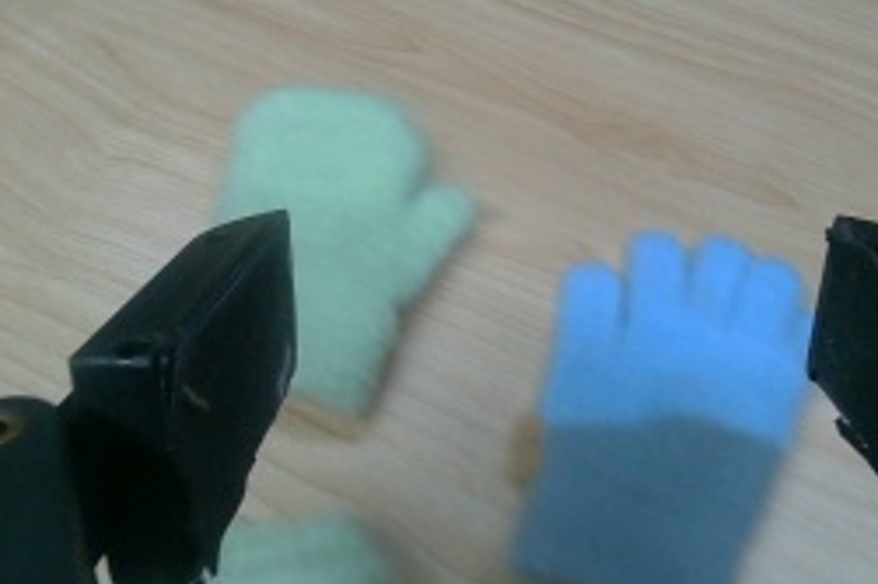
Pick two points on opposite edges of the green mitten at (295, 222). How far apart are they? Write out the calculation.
Actual span ≈ 7.6 cm
Endpoints: (226, 185), (420, 290)
Span in the image = √((420 - 226)² + (290 - 185)²) = 221 px
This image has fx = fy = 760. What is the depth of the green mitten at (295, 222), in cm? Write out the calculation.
Depth = focal length · actual span / span in the image = 760 · 7.6 / 221 = 26.1 cm
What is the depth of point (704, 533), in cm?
19.9
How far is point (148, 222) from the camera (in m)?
0.26
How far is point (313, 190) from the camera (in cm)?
25.1
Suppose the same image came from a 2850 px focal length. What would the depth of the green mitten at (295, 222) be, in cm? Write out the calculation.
Depth = focal length · actual span / span in the image = 2850 · 7.6 / 221 = 98.0 cm
